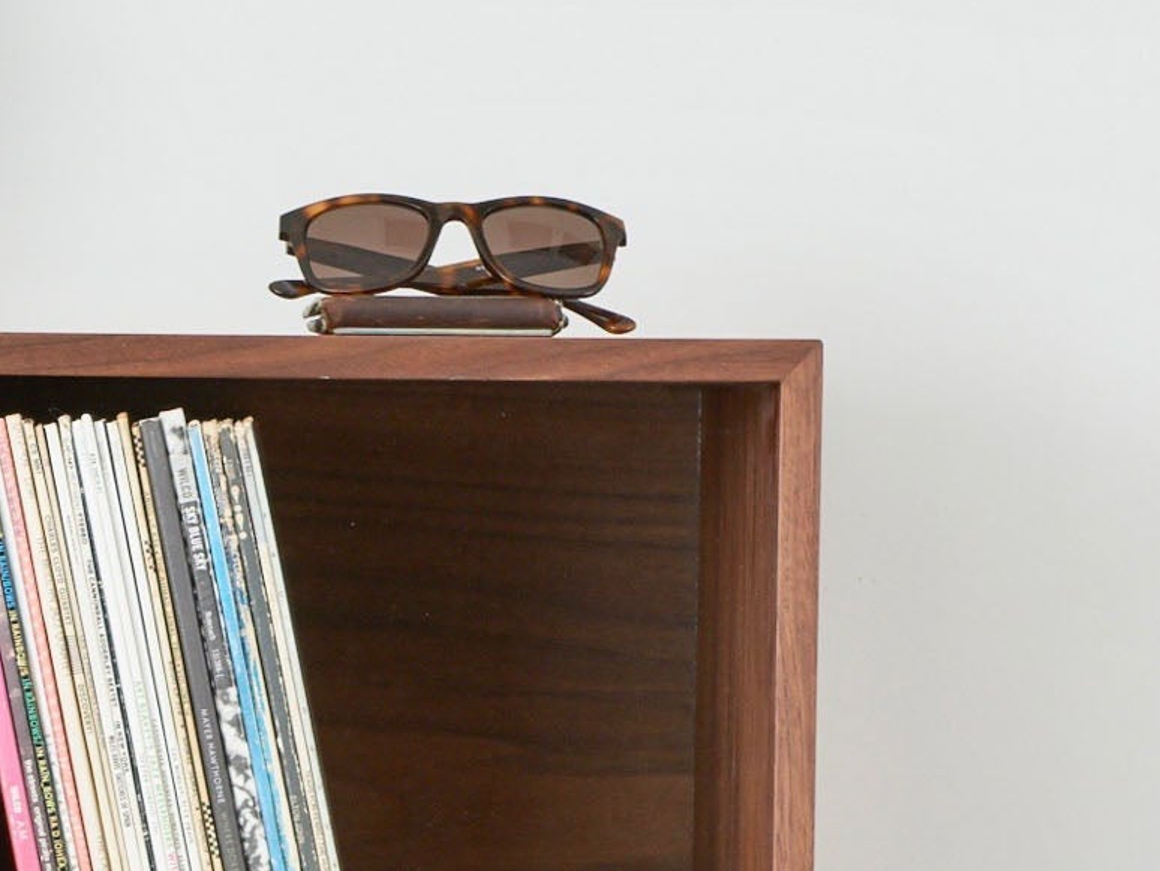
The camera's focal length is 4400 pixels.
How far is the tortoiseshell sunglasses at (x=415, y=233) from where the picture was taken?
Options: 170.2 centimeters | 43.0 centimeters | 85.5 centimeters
170.2 centimeters
